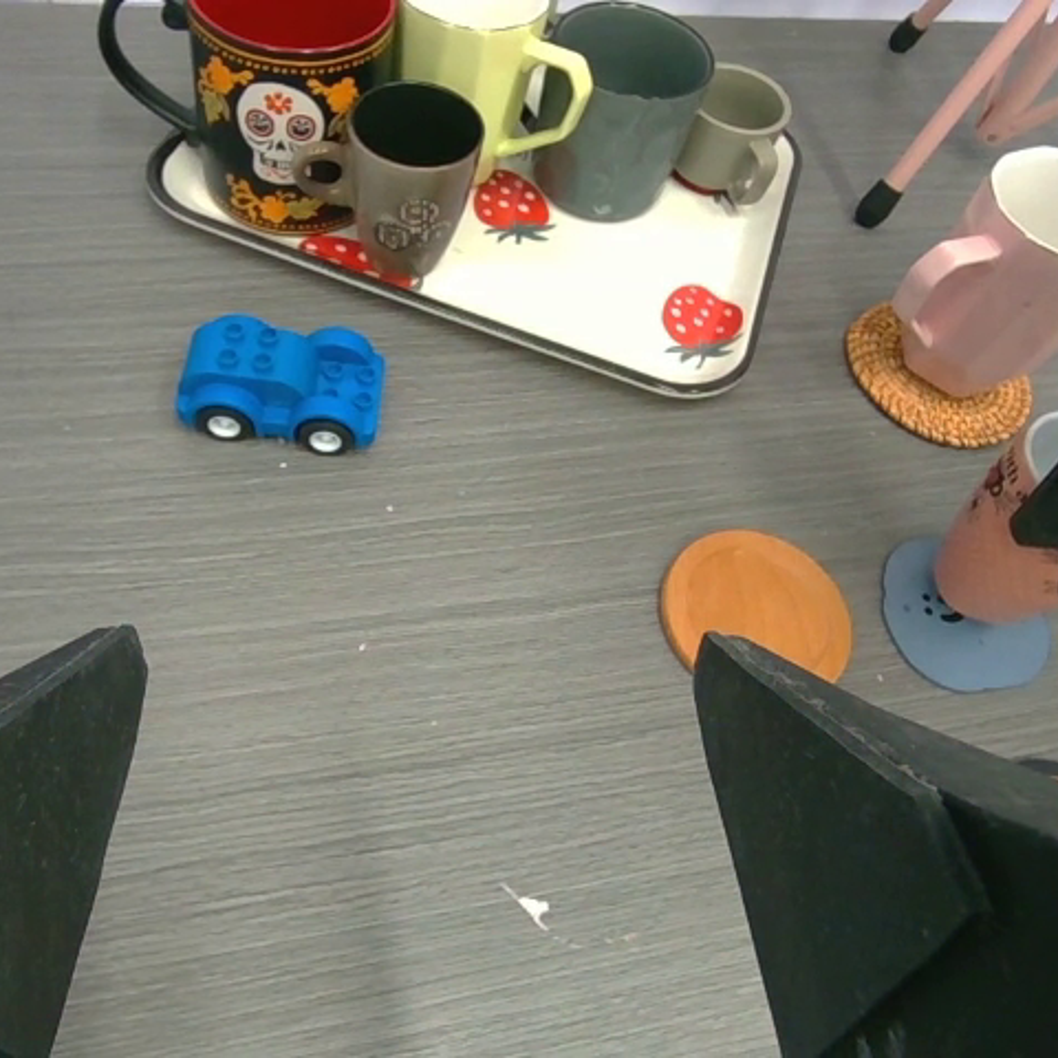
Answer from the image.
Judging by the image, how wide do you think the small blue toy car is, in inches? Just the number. 1.9
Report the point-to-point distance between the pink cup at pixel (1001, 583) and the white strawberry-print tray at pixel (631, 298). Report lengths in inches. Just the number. 9.6
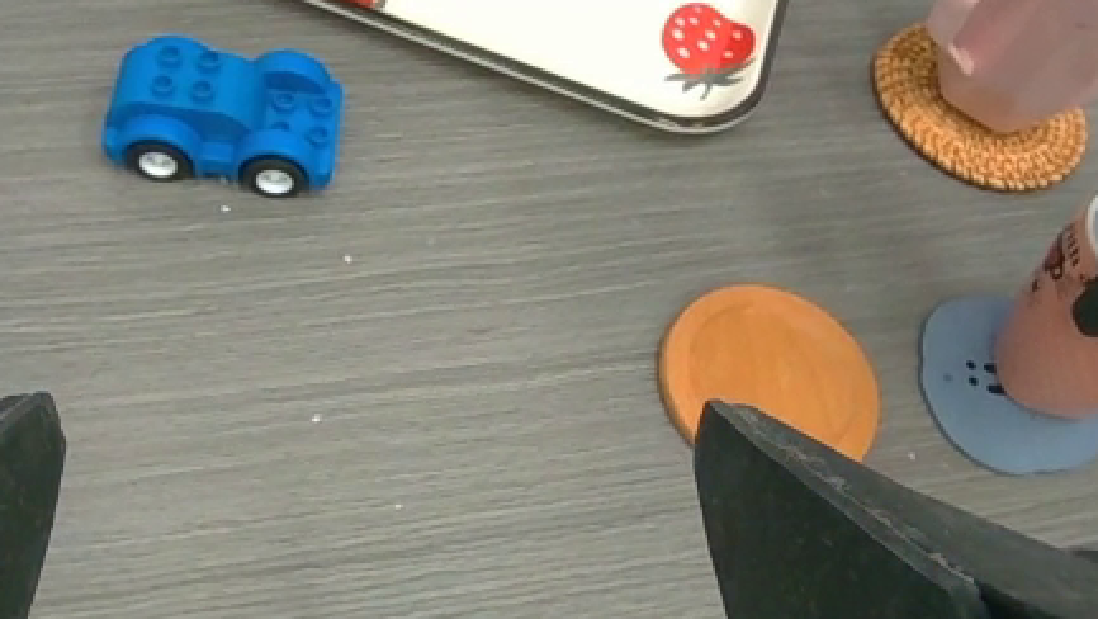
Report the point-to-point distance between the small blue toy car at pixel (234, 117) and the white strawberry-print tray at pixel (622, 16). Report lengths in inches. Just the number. 8.4
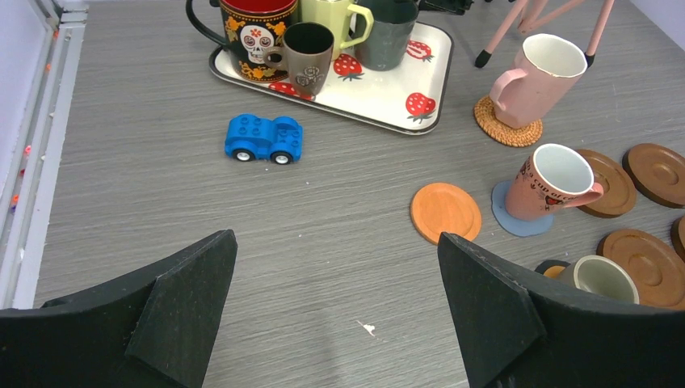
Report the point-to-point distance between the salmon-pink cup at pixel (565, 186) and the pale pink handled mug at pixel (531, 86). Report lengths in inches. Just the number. 5.4
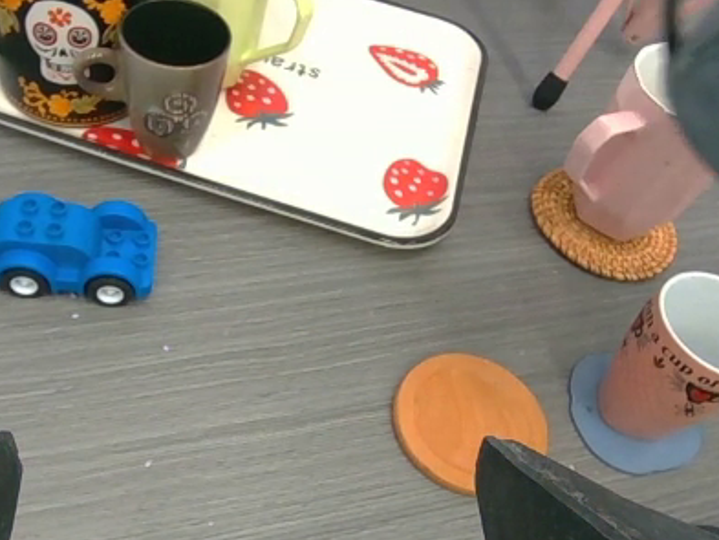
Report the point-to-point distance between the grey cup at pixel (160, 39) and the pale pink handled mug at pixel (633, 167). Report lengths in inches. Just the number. 12.0
